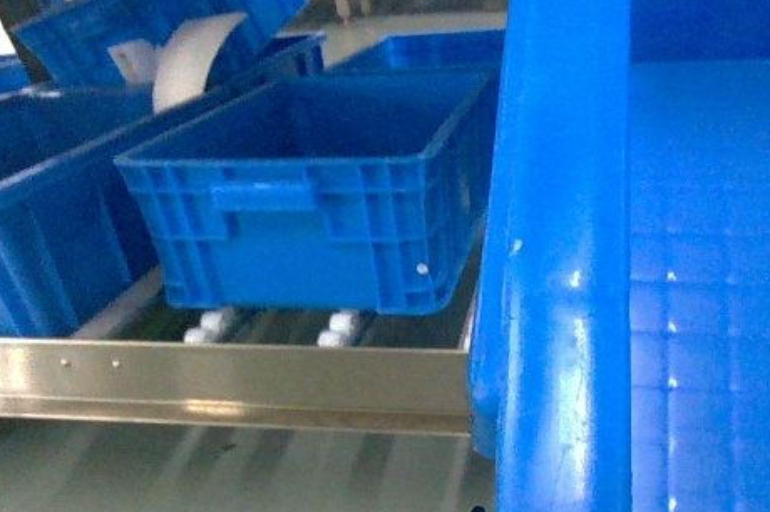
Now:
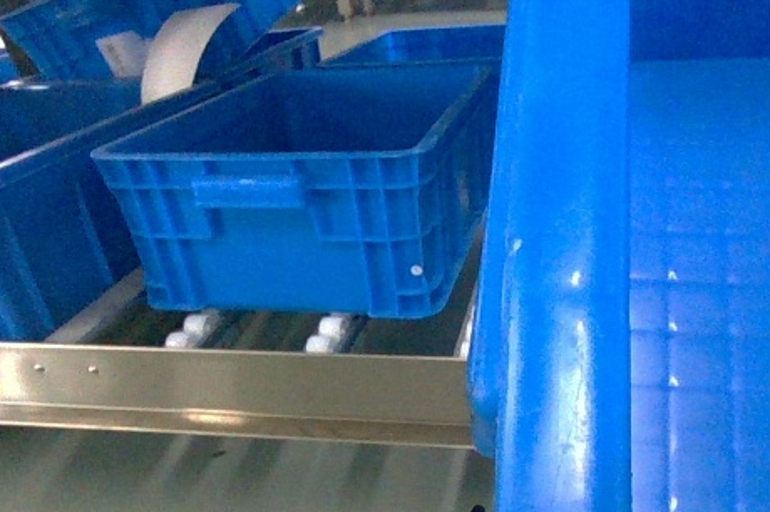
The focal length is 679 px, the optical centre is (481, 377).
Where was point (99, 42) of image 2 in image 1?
[111, 50]
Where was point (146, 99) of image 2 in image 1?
[159, 106]
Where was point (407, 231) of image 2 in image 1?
[413, 232]
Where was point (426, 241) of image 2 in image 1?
[431, 242]
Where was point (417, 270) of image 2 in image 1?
[423, 268]
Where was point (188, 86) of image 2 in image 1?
[199, 93]
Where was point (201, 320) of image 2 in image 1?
[217, 317]
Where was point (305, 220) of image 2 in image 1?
[317, 222]
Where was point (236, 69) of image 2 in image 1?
[244, 76]
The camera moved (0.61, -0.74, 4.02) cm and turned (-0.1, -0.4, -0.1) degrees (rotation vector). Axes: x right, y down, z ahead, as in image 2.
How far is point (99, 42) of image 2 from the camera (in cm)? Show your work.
In image 1: (111, 50)
Lens distortion: small
Without the rotation = (111, 50) rotated by (0.1, 0.4, 0.1) degrees = (117, 49)
Disparity in x = 117 - 99 = 18 px
Pixels from centre = 117 - 481 = -364 px
Depth = (focal length * move right - pixels from centre * move ahead) / disparity = (679 * 0.61 - (-364) * 4.02) / 18 = (414.19 - (-1463.28)) / 18 = 1877.47 / 18 = 104.3 cm
